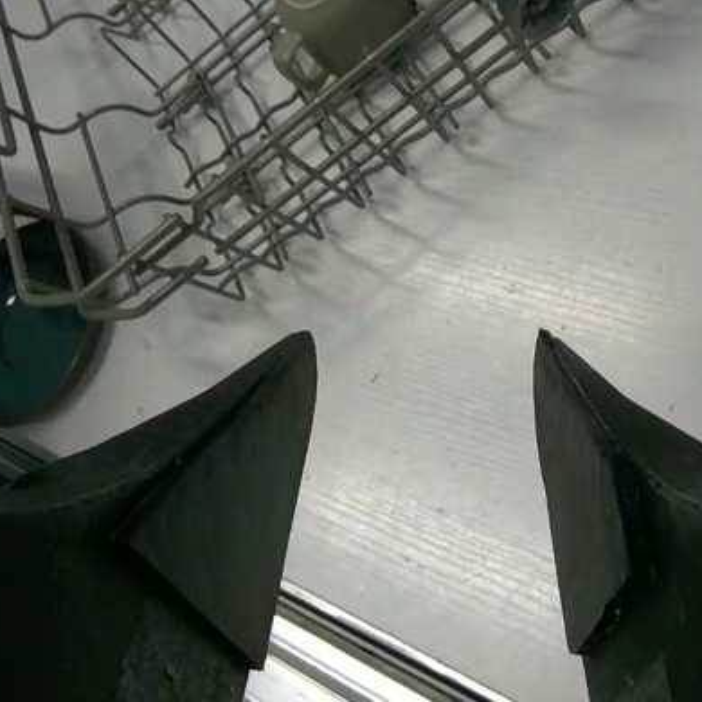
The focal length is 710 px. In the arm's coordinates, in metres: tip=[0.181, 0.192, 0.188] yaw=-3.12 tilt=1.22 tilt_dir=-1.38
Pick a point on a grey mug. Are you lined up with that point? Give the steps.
Grey mug: at (342, 4)
Where the gripper would land if lowered straight down: (614, 423)
Error right in the picture ≈ -0.111 m
Error up in the picture ≈ 0.209 m
Picture right, in the arm's axes = (cos(yaw), sin(yaw)) = (cos(-3.12), sin(-3.12)) = (-1.000, -0.022)
Picture up, in the arm's axes = (-sin(yaw), cos(yaw)) = (0.022, -1.000)
Move = error right × picture right + error up × picture up = -0.111 × (-1.000, -0.022) + 0.209 × (0.022, -1.000) = (0.116, -0.207) m
Target = tip + move = (0.181, 0.192) + (0.116, -0.207) = (0.297, -0.015) m
Distance to move = √(0.116² + (-0.207)²) = 0.237 m
Lined up (within 0.02 m)? 0.237 ≥ 0.02, so no
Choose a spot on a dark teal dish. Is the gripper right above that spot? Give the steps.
Dark teal dish: at (18, 359)
Where the gripper would land if lowered straight down: (614, 423)
Error right in the picture ≈ -0.393 m
Error up in the picture ≈ 0.054 m
Picture right, in the arm's axes = (cos(yaw), sin(yaw)) = (cos(-3.12), sin(-3.12)) = (-1.000, -0.022)
Picture up, in the arm's axes = (-sin(yaw), cos(yaw)) = (0.022, -1.000)
Move = error right × picture right + error up × picture up = -0.393 × (-1.000, -0.022) + 0.054 × (0.022, -1.000) = (0.394, -0.045) m
Target = tip + move = (0.181, 0.192) + (0.394, -0.045) = (0.575, 0.147) m
Distance to move = √(0.394² + (-0.045)²) = 0.397 m
Lined up (within 0.02 m)? 0.397 ≥ 0.02, so no
